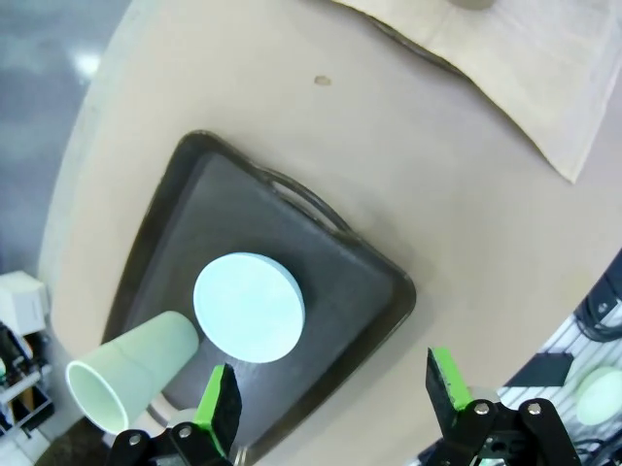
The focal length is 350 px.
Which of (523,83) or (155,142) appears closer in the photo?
(523,83)

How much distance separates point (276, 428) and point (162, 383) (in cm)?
16.8

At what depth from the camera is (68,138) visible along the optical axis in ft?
5.00

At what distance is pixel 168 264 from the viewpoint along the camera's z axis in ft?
1.33

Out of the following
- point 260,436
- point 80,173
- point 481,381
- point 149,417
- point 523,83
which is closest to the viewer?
point 523,83

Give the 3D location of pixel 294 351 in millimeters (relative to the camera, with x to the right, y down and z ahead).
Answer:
(-18, 130, 389)

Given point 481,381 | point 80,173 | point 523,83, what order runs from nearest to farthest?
point 523,83 → point 481,381 → point 80,173

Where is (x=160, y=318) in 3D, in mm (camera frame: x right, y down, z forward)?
(-179, 97, 392)

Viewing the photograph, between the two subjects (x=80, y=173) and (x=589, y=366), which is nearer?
(x=589, y=366)

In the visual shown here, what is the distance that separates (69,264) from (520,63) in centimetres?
63.5

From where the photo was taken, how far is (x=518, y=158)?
0.29 m

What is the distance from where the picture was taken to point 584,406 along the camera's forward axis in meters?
0.42

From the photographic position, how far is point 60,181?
1607 mm

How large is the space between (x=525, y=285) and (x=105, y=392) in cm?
46.5

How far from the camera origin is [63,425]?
2260 millimetres

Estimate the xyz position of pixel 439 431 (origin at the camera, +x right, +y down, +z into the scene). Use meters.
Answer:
(0.162, 0.243, 0.377)

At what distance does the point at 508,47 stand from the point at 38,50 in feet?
7.88

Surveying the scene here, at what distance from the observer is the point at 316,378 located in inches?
15.43

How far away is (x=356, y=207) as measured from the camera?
0.34 meters

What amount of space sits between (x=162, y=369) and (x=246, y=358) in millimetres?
94

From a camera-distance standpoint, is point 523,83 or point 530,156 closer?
point 523,83

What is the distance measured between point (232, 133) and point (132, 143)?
13.9 centimetres

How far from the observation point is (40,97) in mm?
1531
